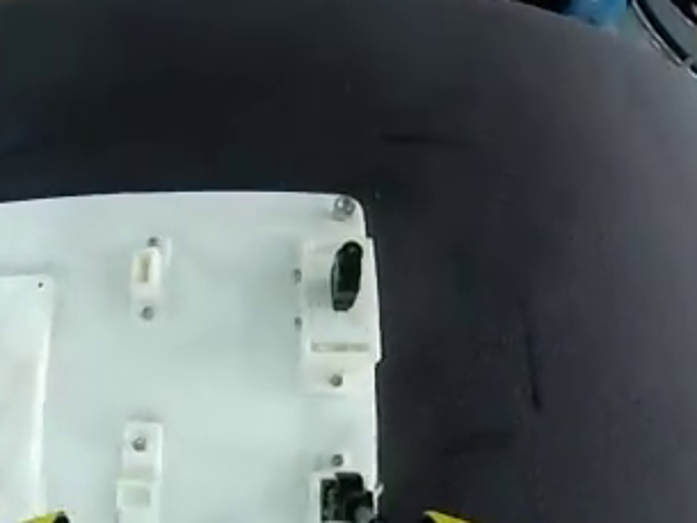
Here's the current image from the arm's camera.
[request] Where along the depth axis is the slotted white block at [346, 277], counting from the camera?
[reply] 16.3 centimeters from the camera.
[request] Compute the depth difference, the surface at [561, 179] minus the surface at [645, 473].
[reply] Around 6.4 centimeters, I think.
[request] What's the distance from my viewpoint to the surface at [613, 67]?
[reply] Approximately 35.3 centimeters.
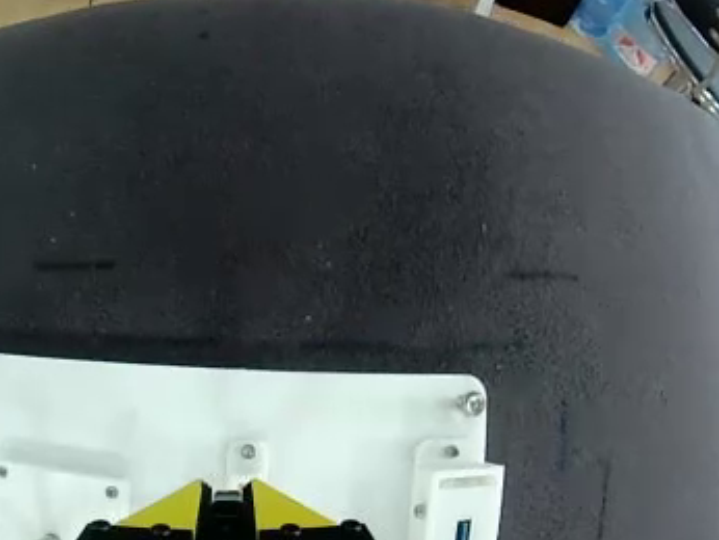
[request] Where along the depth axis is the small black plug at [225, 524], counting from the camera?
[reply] 8.4 centimeters from the camera.
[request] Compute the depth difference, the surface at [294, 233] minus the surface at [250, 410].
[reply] Around 3.2 centimeters, I think.
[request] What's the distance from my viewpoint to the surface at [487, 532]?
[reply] Approximately 13.3 centimeters.
